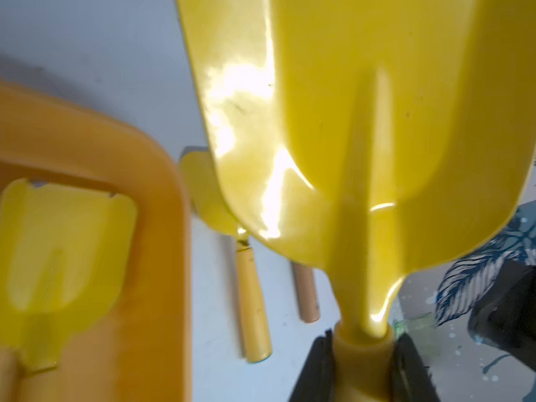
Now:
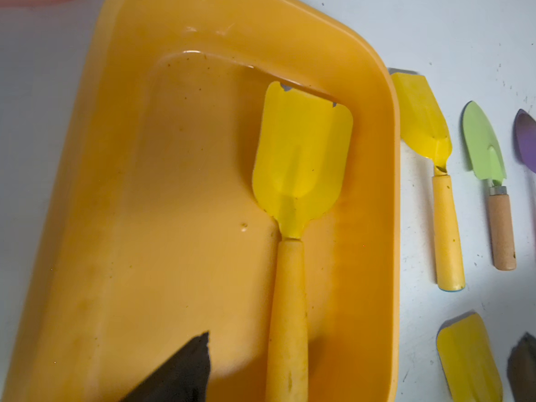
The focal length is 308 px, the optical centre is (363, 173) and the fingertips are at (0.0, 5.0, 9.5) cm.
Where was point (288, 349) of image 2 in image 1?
out of view
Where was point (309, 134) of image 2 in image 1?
[76, 233]
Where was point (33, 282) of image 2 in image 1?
out of view
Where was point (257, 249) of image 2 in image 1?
out of view
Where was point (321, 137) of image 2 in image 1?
[93, 234]
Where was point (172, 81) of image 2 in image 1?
out of view
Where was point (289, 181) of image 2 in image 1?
[40, 295]
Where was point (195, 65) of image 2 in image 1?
out of view
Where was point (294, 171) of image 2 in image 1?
[49, 280]
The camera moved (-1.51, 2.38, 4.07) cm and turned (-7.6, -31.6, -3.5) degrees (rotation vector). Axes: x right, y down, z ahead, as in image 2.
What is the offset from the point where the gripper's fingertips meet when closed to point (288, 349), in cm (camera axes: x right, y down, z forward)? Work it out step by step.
Same point in image 1: out of view, so can't triangulate
Depth by eye ≈ 18.1 cm
Right of the camera ≈ -4.4 cm
Down from the camera ≈ 9.7 cm
From the fingertips = (right, down, depth) - fingertips = (-4.4, 9.7, 18.1) - (0.0, 5.0, 9.5) = (-4.4, 4.7, 8.6) cm
Would the fingertips close on that exact spot? no
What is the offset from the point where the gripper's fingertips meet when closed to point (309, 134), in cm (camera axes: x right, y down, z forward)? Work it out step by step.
Same point in image 1: (76, 233)
Lens distortion: small, but non-square pixels can throw off triangulation
Depth by eye ≈ 22.0 cm
Right of the camera ≈ -3.8 cm
Down from the camera ≈ -2.6 cm
From the fingertips = (right, down, depth) - fingertips = (-3.8, -2.6, 22.0) - (0.0, 5.0, 9.5) = (-3.8, -7.6, 12.5) cm
Would the fingertips close on that exact spot? no
